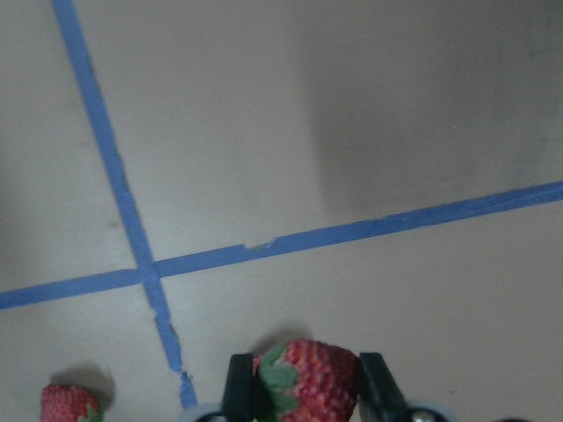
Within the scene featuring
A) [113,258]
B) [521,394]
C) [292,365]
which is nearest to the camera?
[292,365]

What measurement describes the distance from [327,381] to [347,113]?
0.13 meters

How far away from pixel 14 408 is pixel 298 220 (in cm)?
20.4

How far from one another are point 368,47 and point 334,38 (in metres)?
0.02

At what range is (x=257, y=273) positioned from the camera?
0.24 m

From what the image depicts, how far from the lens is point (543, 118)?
22.1 centimetres

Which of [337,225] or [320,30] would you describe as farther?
[337,225]

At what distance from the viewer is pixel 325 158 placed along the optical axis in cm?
22.6

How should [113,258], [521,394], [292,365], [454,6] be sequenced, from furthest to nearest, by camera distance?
[521,394]
[113,258]
[454,6]
[292,365]

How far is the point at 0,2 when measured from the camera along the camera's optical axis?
0.20 m

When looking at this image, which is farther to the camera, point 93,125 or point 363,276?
point 363,276

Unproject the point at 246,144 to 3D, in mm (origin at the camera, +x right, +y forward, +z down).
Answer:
(-17, 224, -32)

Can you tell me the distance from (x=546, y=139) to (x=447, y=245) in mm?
69

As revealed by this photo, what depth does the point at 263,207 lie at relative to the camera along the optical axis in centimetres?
23.2

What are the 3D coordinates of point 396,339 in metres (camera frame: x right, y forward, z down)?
(0.064, 0.254, 0.071)

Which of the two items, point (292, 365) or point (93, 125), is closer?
point (292, 365)

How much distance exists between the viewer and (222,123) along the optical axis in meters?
0.22

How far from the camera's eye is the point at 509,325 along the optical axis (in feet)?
0.83

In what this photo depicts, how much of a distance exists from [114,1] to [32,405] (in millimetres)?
229

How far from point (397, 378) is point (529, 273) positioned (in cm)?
9.1

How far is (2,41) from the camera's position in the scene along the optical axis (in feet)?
0.69

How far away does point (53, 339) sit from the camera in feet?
0.83

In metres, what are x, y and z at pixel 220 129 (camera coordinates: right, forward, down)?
(-0.029, 0.221, -0.039)
